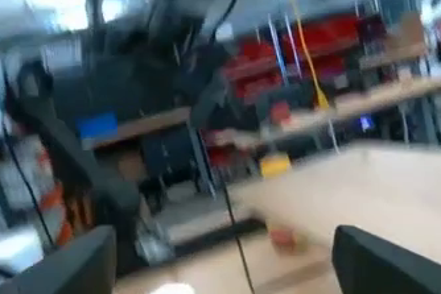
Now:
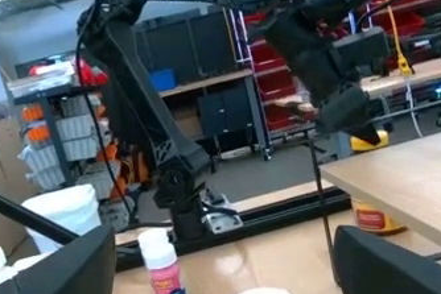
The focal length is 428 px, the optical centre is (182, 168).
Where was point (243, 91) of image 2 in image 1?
[185, 133]
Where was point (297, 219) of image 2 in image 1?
[224, 244]
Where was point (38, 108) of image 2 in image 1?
out of view
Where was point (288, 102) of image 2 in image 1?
[226, 141]
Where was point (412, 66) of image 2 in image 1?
[334, 103]
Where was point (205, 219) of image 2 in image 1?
[140, 250]
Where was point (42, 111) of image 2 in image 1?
out of view
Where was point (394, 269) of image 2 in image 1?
on the gripper
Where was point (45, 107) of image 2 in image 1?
out of view
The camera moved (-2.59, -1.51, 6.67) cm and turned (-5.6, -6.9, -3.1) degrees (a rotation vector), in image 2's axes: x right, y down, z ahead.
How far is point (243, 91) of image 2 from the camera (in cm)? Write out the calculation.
Match in image 1: (185, 133)
Lens distortion: small
Corrected for the turn = (185, 133) rotated by (5.6, 6.9, 3.1) degrees = (240, 92)
Parallax in x = 240 - 243 = -3 px, too small to triangulate
Estimated depth ~ 414.3 cm
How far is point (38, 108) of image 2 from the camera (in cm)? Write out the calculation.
Match in image 1: out of view, so can't triangulate
Estimated depth ~ 261.1 cm
